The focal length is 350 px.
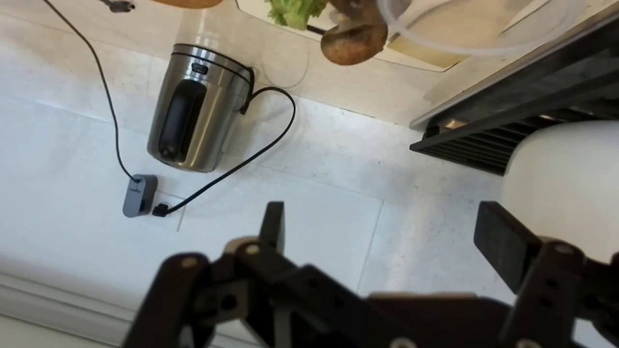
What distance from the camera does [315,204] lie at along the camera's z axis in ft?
2.389

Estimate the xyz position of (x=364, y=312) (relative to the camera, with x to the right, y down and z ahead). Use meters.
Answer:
(0.012, 0.031, 0.079)

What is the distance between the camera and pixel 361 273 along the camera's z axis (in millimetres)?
727

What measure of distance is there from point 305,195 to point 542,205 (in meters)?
0.501

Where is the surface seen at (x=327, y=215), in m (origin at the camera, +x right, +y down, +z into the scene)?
(0.031, 0.084, 0.728)

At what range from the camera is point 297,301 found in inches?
3.40

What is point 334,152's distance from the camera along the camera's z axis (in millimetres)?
728

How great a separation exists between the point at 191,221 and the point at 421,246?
1.560 ft

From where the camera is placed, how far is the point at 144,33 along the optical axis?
0.561 metres

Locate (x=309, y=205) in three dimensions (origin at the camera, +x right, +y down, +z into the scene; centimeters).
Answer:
(-0.5, 6.4, 72.8)

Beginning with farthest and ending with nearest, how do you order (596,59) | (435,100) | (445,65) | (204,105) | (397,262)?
(397,262), (204,105), (435,100), (445,65), (596,59)

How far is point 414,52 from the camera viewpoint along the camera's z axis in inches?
12.51

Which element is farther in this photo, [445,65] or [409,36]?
[445,65]

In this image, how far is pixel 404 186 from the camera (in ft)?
2.387

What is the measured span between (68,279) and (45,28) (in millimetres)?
516

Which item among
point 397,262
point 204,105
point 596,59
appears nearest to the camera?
point 596,59

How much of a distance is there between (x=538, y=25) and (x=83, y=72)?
0.797 m

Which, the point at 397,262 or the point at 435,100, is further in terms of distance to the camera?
the point at 397,262

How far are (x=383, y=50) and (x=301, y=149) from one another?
0.401m

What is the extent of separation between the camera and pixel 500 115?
33.1 cm

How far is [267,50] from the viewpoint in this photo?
47.3 centimetres

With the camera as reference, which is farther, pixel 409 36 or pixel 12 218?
pixel 12 218

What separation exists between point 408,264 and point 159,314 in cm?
69.8
